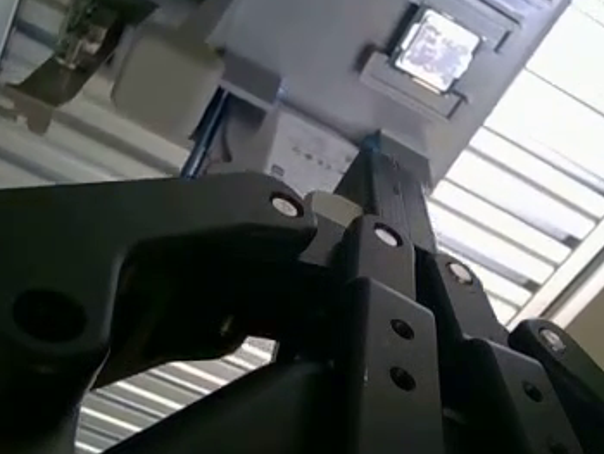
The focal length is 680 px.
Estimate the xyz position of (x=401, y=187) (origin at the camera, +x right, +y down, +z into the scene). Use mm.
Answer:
(22, -9, 148)

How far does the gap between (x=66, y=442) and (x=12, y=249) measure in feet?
0.071

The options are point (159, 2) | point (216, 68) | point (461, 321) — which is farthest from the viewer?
point (159, 2)

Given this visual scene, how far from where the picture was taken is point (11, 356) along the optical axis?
66 millimetres

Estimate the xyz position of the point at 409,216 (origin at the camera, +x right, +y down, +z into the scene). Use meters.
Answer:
(0.022, -0.002, 0.138)

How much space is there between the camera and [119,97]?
8.84 inches

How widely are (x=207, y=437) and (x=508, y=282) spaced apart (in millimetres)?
386

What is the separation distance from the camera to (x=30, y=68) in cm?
37.6

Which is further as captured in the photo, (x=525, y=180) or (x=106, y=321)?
(x=525, y=180)

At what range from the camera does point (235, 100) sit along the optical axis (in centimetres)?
33.7

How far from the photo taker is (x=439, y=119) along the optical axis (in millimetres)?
355

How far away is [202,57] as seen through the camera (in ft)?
0.725

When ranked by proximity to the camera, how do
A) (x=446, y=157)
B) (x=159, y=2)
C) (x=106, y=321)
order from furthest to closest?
(x=446, y=157) > (x=159, y=2) > (x=106, y=321)

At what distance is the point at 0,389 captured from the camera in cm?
6.8

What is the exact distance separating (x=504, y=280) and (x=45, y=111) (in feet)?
0.966

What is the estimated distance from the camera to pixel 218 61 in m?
0.226

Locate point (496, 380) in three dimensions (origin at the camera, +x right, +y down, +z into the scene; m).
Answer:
(0.026, 0.021, 0.090)

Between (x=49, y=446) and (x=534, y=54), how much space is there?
1.068 feet

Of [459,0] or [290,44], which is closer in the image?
[459,0]

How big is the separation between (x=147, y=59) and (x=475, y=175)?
22.9 centimetres

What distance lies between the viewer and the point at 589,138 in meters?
0.371

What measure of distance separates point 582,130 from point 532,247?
3.23 inches

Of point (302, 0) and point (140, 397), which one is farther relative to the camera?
point (140, 397)
